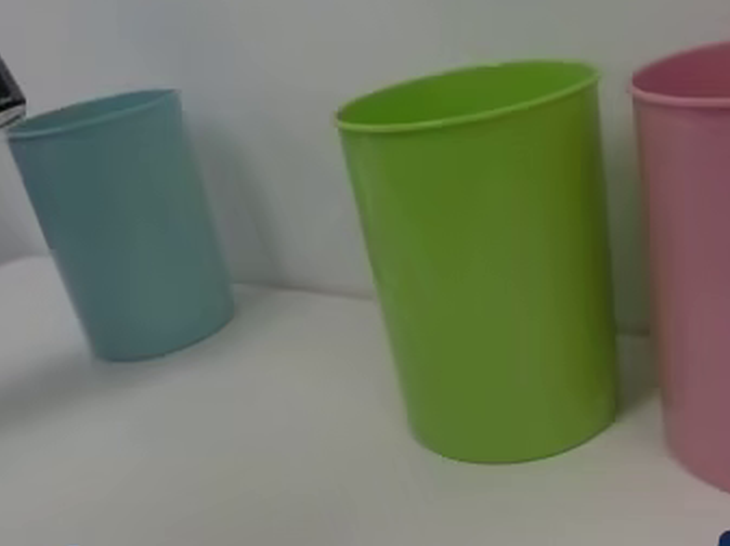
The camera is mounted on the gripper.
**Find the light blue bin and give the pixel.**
(126, 219)

